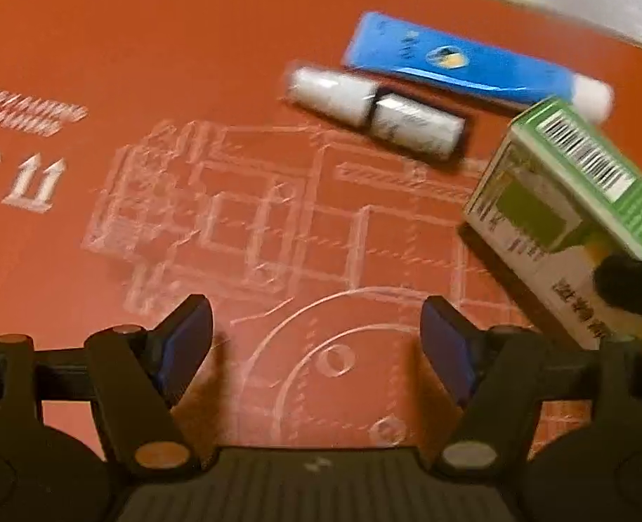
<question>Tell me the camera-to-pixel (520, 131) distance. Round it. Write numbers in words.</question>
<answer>Sixteen centimetres</answer>
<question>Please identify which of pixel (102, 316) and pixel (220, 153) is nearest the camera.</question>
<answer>Pixel (102, 316)</answer>
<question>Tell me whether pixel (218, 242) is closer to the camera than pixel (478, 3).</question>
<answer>Yes</answer>
